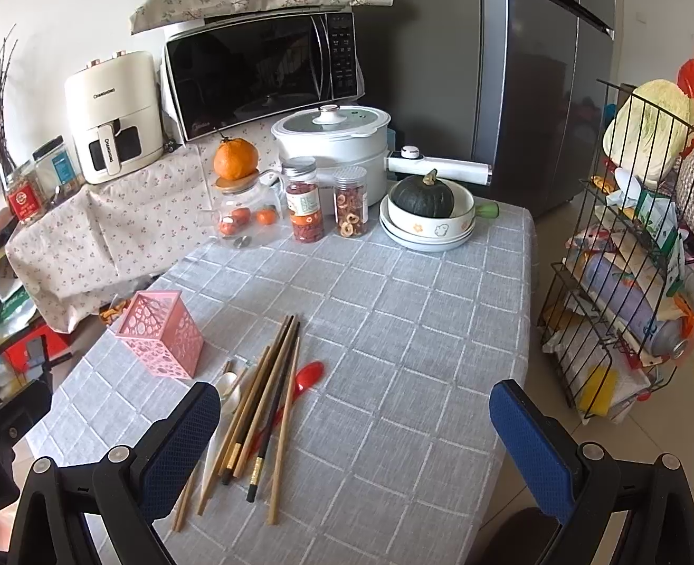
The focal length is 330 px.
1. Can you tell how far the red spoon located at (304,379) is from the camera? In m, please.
approximately 0.376 m
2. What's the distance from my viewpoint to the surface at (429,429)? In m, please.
approximately 0.324 m
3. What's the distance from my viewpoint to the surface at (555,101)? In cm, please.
approximately 69.8 cm
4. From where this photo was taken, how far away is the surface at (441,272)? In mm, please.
approximately 504 mm
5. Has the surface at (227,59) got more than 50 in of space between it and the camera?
no
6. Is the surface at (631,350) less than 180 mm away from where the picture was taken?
no
